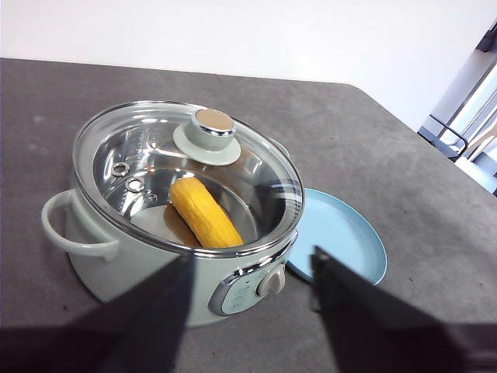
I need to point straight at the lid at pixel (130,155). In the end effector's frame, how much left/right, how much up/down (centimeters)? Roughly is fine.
14 cm to the left, 4 cm down
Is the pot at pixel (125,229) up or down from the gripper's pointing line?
Down
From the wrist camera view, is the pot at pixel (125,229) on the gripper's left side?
Yes
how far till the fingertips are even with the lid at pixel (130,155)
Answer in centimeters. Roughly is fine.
~27 cm
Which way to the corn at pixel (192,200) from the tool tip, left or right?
Left
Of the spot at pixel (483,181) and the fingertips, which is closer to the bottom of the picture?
The fingertips
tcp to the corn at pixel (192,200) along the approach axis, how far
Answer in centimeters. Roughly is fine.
~26 cm
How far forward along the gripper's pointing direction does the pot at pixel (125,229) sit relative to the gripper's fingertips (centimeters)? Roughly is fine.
~14 cm
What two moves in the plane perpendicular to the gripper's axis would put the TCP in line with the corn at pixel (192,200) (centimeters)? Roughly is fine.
7 cm to the left, 9 cm down
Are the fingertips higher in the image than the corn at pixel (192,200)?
No
